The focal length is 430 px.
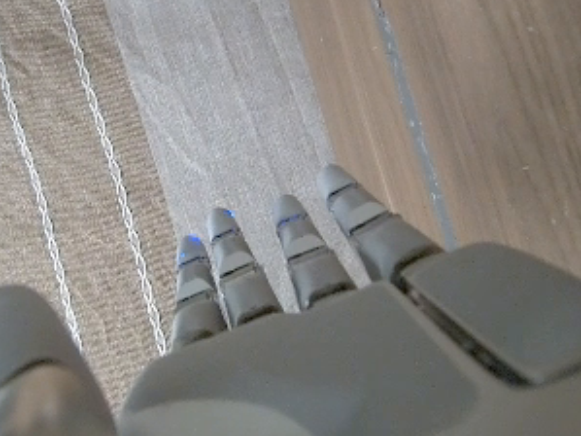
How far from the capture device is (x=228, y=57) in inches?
21.58

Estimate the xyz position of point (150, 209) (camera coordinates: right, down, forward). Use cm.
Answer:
(-18.1, -1.0, 53.2)

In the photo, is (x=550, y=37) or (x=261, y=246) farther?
(x=261, y=246)

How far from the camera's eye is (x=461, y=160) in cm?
25.5

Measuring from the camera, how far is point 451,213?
0.286m

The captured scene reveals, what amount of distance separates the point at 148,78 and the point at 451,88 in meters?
0.410

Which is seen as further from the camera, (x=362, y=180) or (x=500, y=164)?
(x=362, y=180)

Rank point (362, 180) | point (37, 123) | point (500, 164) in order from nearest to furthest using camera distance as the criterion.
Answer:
point (500, 164)
point (362, 180)
point (37, 123)

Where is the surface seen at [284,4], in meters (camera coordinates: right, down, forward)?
(-0.011, -0.251, 0.558)

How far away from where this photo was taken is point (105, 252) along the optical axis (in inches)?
20.63

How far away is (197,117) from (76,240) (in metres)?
0.215

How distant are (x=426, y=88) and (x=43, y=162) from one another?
1.545 ft

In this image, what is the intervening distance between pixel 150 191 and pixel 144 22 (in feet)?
0.678

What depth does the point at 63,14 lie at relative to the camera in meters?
0.528

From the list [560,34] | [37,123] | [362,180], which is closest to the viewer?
[560,34]

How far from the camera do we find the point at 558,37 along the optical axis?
0.539 ft

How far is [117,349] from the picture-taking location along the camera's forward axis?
0.524 metres

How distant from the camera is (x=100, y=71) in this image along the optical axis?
52.8 centimetres

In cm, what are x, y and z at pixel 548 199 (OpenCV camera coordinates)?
(9.8, -0.7, 19.5)

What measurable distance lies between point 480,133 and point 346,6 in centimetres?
17.8

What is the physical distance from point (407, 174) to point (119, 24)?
0.419 metres

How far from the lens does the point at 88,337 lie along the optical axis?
1.705 feet

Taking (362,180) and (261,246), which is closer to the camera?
(362,180)
